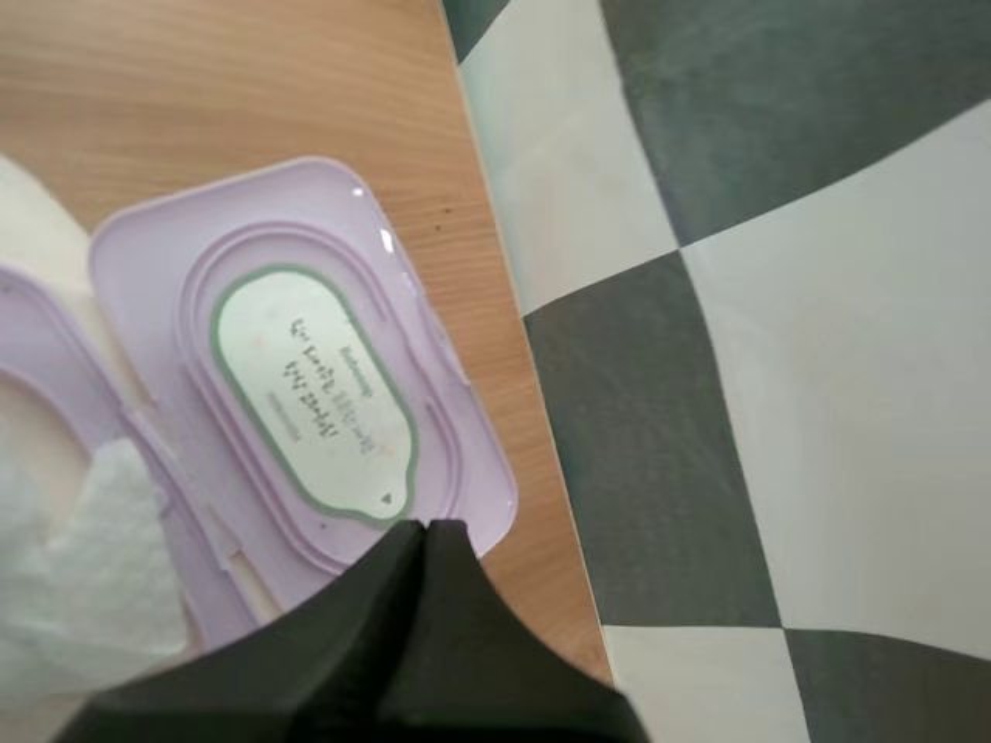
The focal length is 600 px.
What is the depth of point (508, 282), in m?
0.292
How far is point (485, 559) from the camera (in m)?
0.243
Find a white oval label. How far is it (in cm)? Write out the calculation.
Location: (318, 389)
Endpoints: (264, 431), (376, 365)
Span in the image = √((376 − 264)² + (431 − 365)²) = 130 px
Real span ≈ 4.7 cm
Depth = focal length × real span / span in the image = 600 × 4.7 / 130 = 21.7 cm
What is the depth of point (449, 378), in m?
0.252
